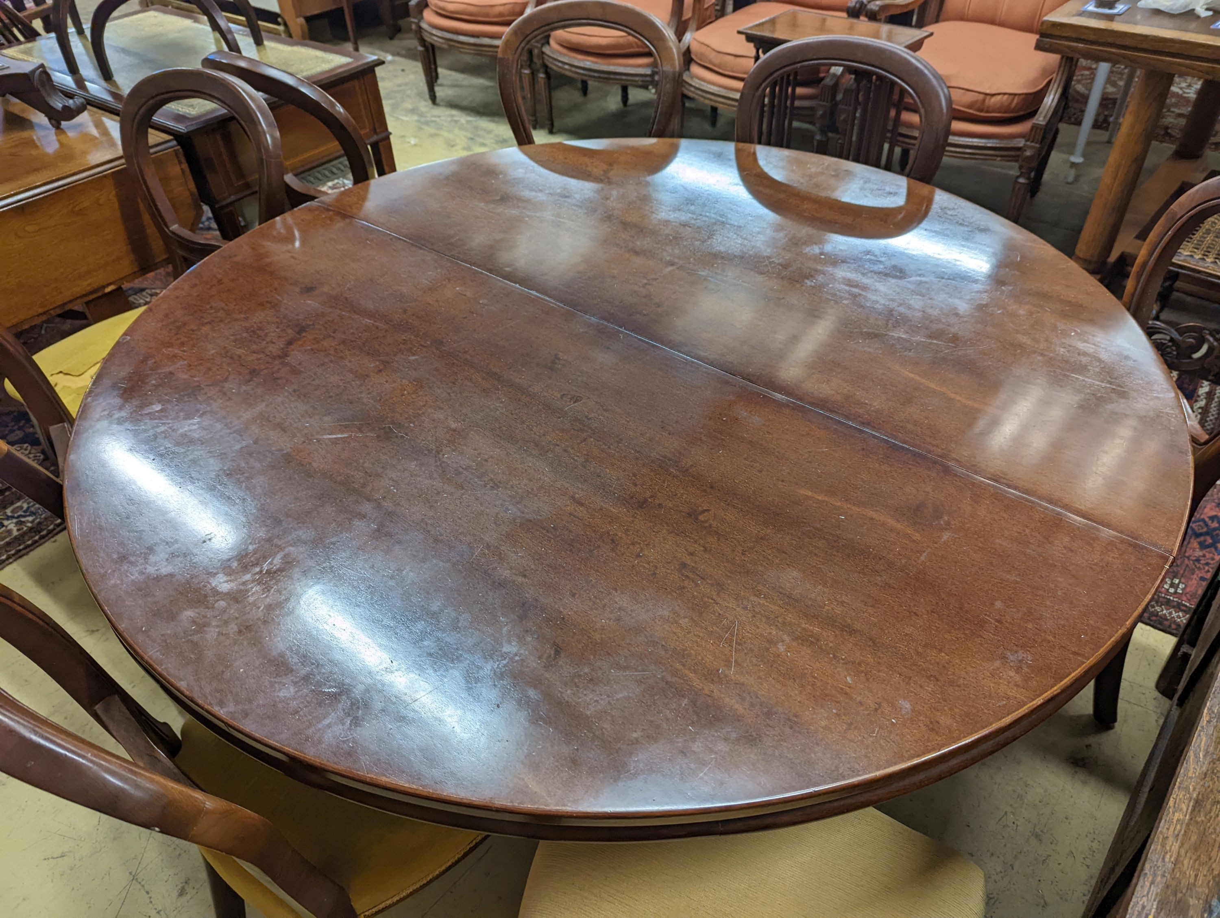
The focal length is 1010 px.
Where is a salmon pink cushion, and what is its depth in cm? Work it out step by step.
Pixel: (990, 68)
Endpoints: (924, 43), (1046, 93)
Apparent size = √((1046 - 924)² + (93 - 43)²) = 132 px
True size ≈ 45.0 cm
Distance from the camera = focal length × true size / apparent size = 1010 × 45.0 / 132 = 344.3 cm
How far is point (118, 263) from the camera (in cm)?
283.1
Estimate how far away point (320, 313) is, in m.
1.889
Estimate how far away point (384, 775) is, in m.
1.285
